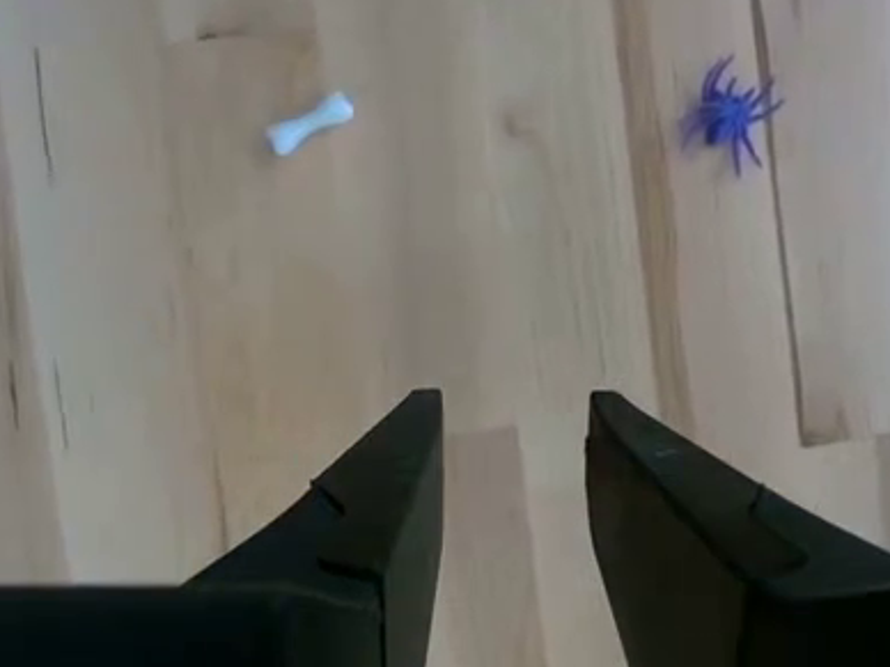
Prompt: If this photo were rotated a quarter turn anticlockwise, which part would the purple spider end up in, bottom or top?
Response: Top.

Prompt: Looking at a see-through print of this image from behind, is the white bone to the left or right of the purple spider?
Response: Right.

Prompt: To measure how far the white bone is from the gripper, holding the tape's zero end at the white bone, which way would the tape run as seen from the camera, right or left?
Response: Right.

